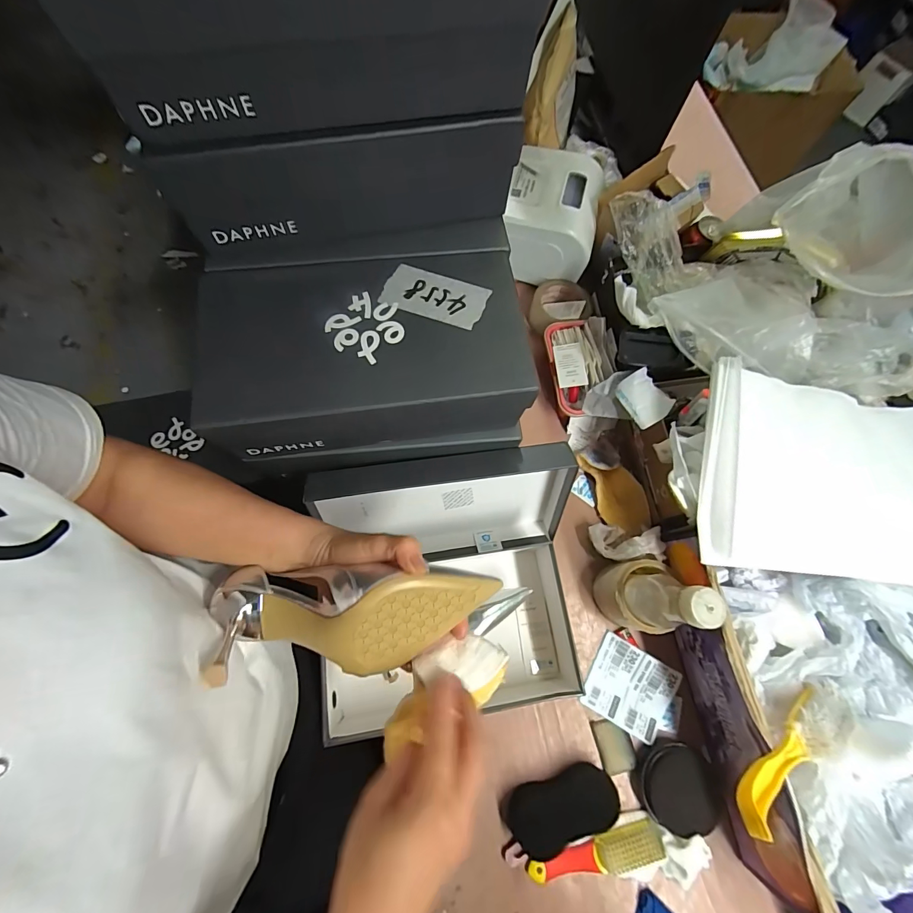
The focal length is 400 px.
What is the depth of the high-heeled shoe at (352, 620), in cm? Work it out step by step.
Edges: (209, 606), (502, 587)
Physical size across the view ≈ 22.4 cm
Size in the image = √((502 − 209)² + (606 − 587)²) = 294 px
Distance from the camera = focal length × physical size / size in the image = 400 × 22.4 / 294 = 30.5 cm
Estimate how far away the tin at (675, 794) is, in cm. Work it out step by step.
Edges: (675, 740), (675, 836)
Physical size across the view ≈ 11.8 cm
Size in the image = 836 − 740 = 96 px
Distance from the camera = focal length × physical size / size in the image = 400 × 11.8 / 96 = 49.2 cm
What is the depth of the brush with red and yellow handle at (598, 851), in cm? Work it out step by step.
Edges: (528, 876), (662, 833)
Physical size across the view ≈ 16.6 cm
Size in the image = √((662 − 528)² + (876 − 833)²) = 141 px
Distance from the camera = focal length × physical size / size in the image = 400 × 16.6 / 141 = 47.1 cm
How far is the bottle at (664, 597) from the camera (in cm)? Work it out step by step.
Edges: (593, 582), (727, 616)
Physical size across the view ≈ 16.9 cm
Size in the image = √((727 − 593)² + (616 − 582)²) = 138 px
Distance from the camera = focal length × physical size / size in the image = 400 × 16.9 / 138 = 49.0 cm
